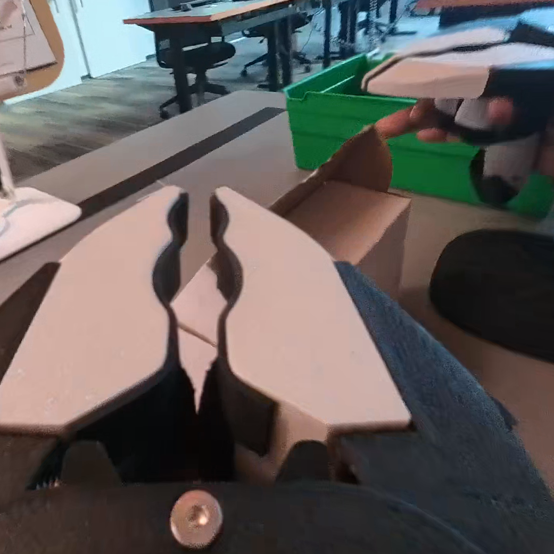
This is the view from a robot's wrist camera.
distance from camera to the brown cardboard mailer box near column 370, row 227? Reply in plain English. It's 0.243 meters away.
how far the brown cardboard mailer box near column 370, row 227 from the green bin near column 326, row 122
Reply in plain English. ~0.287 meters
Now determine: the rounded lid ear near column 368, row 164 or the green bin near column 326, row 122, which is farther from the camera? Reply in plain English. The green bin is farther.
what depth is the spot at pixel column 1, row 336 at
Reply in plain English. I'd say 0.071 meters.
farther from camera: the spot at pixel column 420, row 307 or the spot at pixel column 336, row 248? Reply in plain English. Farther: the spot at pixel column 420, row 307
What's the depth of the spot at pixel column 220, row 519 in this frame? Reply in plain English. Estimated at 0.054 meters.
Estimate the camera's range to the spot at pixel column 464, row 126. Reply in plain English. I'd estimate 0.262 meters.
